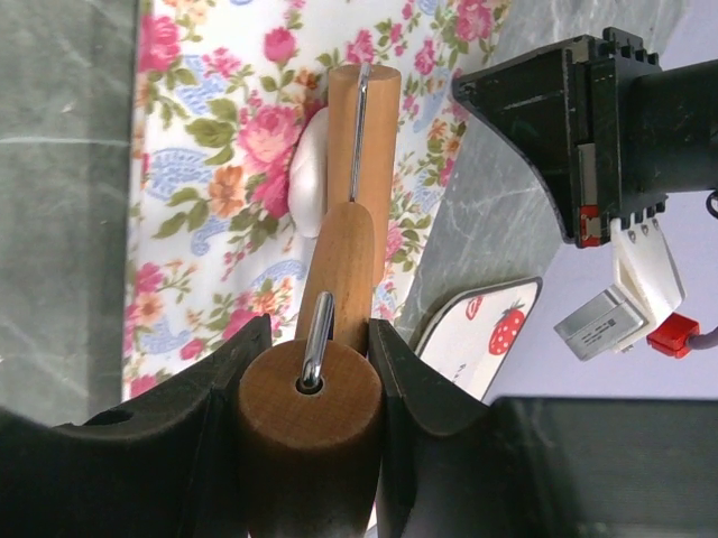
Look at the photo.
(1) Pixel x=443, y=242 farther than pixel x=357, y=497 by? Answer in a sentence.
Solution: Taking pixel x=357, y=497 as the reference, pixel x=443, y=242 is farther away by 31.0 cm.
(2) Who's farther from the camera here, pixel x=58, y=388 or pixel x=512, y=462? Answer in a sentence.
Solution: From the camera's viewpoint, the farther of pixel x=58, y=388 and pixel x=512, y=462 is pixel x=58, y=388.
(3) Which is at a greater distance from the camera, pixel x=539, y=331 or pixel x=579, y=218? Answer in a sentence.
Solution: Of pixel x=539, y=331 and pixel x=579, y=218, the more distant from the viewpoint is pixel x=539, y=331.
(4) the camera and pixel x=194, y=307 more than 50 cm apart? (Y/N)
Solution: N
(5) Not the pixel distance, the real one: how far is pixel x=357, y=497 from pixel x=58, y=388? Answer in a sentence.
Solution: The vector from pixel x=357, y=497 to pixel x=58, y=388 has a length of 17.3 cm.
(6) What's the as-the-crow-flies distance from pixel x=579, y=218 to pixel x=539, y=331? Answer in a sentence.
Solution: Going straight from pixel x=579, y=218 to pixel x=539, y=331 covers 48.1 cm.
